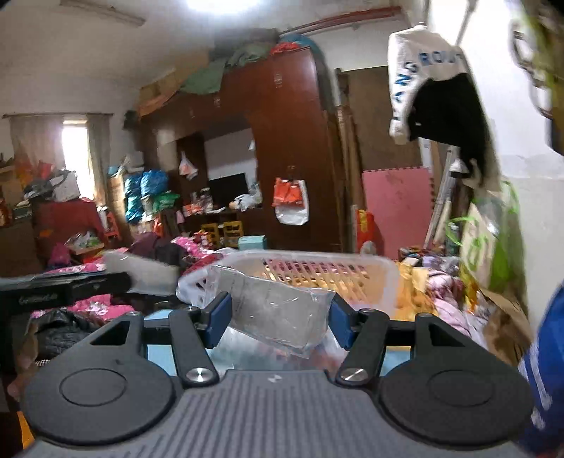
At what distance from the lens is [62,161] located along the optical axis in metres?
2.512

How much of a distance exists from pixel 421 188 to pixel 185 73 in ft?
10.227

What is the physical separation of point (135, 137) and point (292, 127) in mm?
2596

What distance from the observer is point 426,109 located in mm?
921

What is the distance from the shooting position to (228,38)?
2.437 meters

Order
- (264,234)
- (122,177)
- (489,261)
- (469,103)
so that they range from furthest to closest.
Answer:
(122,177), (264,234), (469,103), (489,261)

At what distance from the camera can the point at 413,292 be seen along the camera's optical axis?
855 millimetres

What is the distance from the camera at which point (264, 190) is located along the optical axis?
265.9 centimetres

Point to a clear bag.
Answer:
[278, 313]

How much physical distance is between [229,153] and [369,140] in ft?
5.752

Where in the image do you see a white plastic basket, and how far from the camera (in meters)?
(370, 278), 0.375 meters

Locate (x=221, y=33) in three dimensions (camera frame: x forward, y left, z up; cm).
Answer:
(244.7, 70.5, 245.1)

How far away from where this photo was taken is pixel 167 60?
289.5 cm

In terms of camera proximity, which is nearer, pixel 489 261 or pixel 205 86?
pixel 489 261

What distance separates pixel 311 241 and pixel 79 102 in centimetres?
376.1

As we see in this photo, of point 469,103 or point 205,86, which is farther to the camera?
point 205,86

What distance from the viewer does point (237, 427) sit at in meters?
0.041

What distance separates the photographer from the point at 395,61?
3.018ft

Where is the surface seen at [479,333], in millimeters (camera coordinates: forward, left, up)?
(670, -691, -340)
